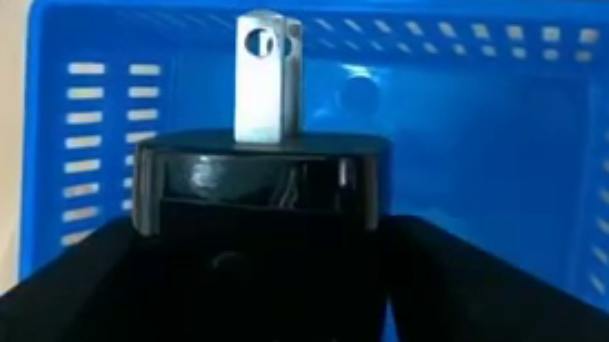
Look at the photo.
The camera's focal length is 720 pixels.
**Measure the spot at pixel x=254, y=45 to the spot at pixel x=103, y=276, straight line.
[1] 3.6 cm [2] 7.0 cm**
1

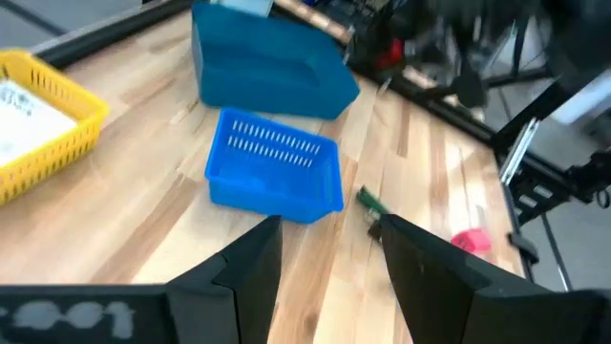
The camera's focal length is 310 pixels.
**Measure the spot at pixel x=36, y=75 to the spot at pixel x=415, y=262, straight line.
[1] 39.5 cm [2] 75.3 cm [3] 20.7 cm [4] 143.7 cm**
1

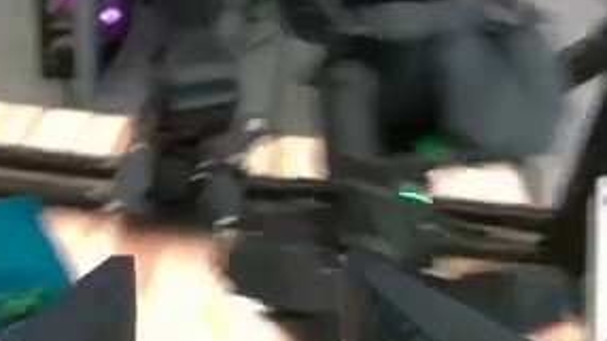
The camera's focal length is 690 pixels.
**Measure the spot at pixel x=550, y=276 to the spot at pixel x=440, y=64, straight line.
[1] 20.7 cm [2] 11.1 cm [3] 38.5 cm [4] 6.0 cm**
2

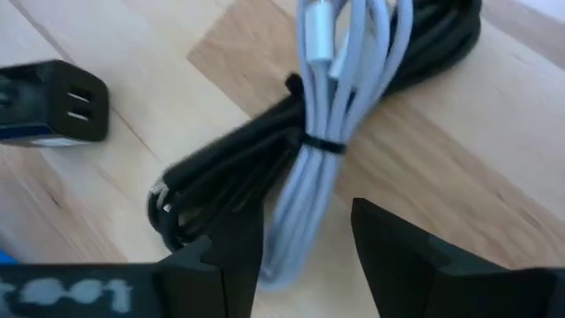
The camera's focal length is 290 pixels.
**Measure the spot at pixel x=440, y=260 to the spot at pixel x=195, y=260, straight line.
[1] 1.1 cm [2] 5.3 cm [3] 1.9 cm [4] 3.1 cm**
2

